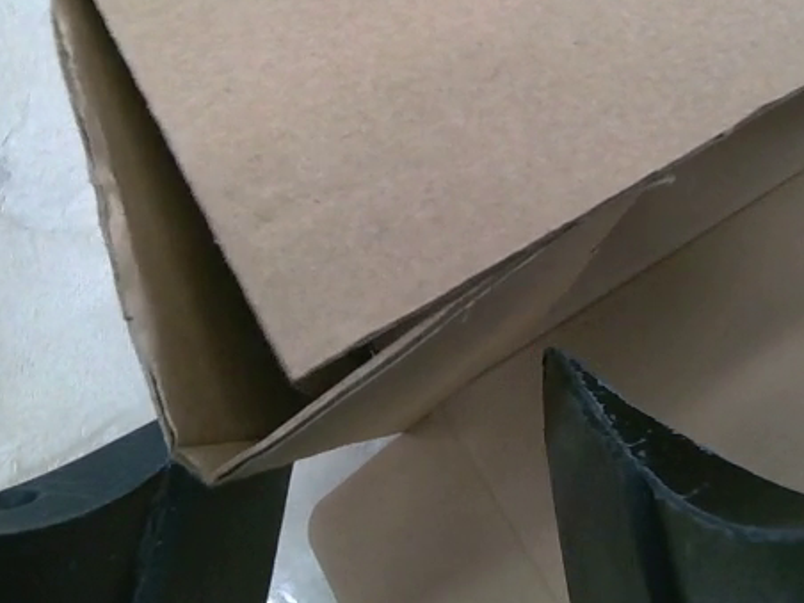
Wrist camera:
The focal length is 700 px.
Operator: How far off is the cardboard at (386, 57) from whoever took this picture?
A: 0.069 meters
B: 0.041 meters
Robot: A
